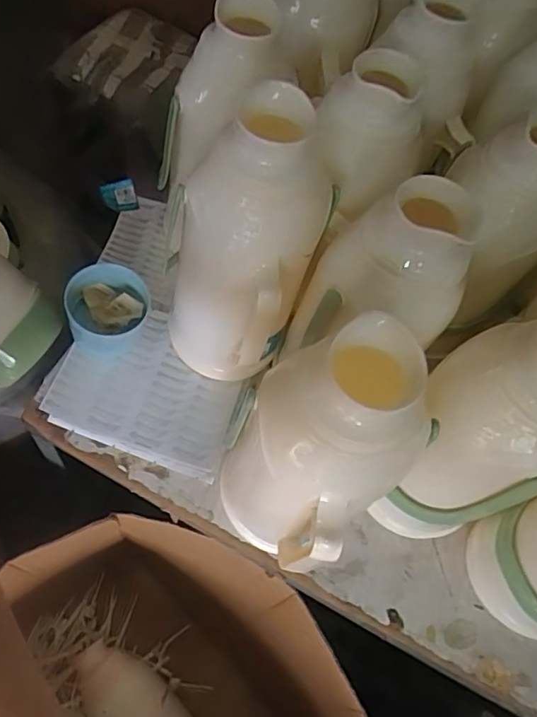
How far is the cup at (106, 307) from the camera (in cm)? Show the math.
Opposite edges: (104, 262), (104, 352)
Real size ~ 11.7 cm
Apparent size = 352 - 262 = 90 px
Focal length ~ 550 px
Depth = focal length * real size / apparent size = 550 * 11.7 / 90 = 71.5 cm
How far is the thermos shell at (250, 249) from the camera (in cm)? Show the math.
Opposite edges: (303, 91), (191, 369)
Real size ~ 33.5 cm
Apparent size = sqrt((303 - 191)**2 + (369 - 91)**2) = 300 px
Depth = focal length * real size / apparent size = 550 * 33.5 / 300 = 61.4 cm
